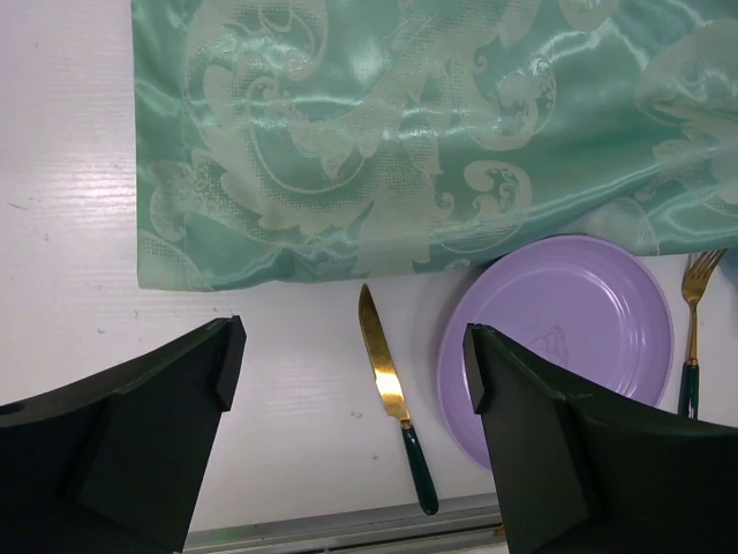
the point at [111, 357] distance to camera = 0.31 meters
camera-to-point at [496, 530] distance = 0.39 meters
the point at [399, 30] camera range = 0.30 meters
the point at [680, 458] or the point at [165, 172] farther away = The point at [165, 172]
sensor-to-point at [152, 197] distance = 0.28 meters
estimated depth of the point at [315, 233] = 0.30 meters
